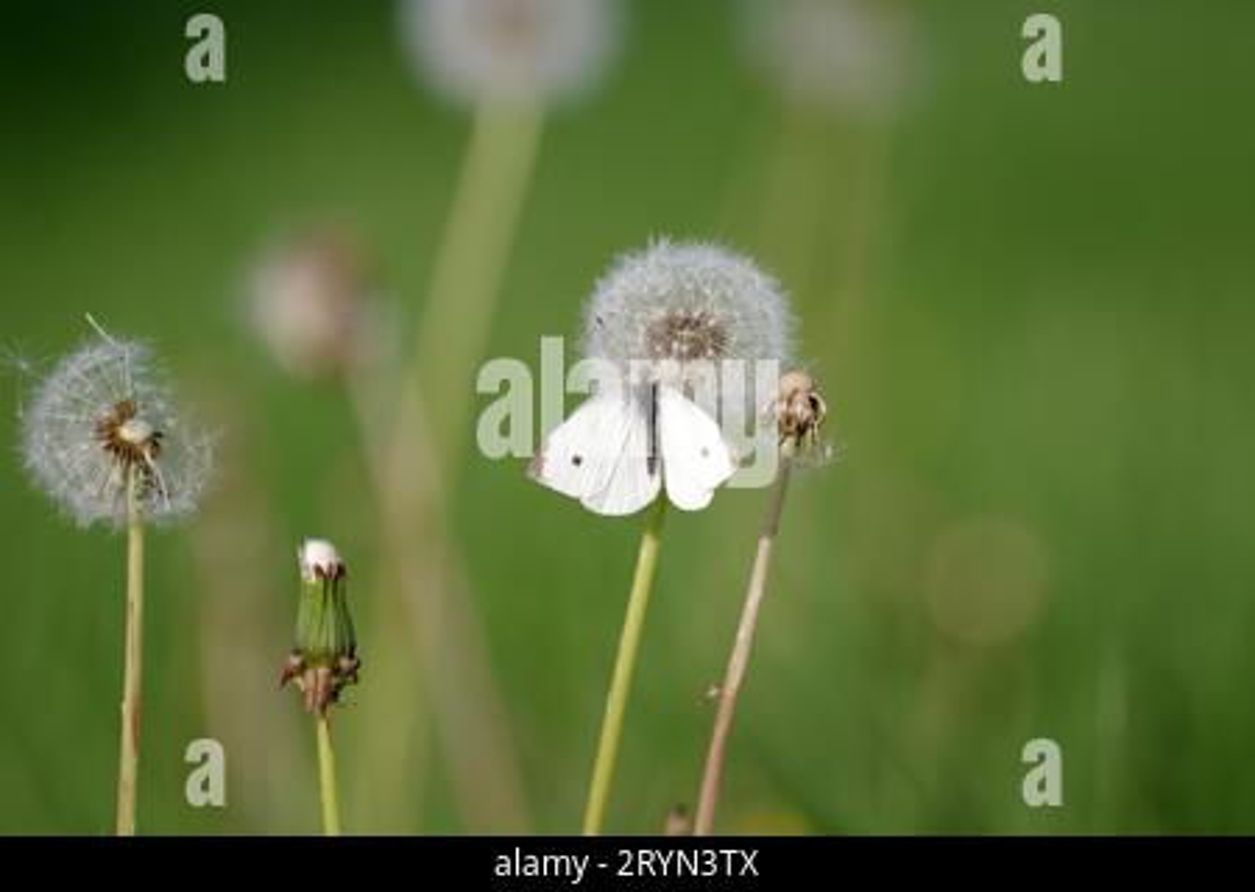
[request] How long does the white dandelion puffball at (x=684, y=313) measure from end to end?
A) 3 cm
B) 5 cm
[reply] B
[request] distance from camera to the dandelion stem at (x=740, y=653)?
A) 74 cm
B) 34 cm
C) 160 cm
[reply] A
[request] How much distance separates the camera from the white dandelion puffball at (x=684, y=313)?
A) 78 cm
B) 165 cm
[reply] A
